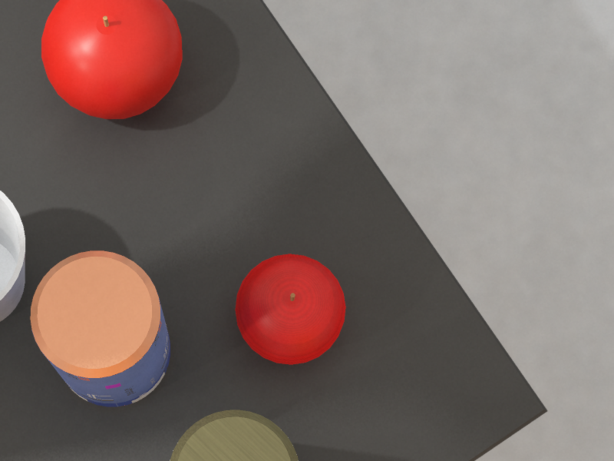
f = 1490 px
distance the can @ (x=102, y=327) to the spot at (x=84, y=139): 186 millimetres.
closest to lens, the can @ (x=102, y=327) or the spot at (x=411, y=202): The can @ (x=102, y=327).
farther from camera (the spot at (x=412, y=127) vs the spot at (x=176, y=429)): The spot at (x=412, y=127).
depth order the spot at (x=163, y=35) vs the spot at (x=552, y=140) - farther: The spot at (x=552, y=140).
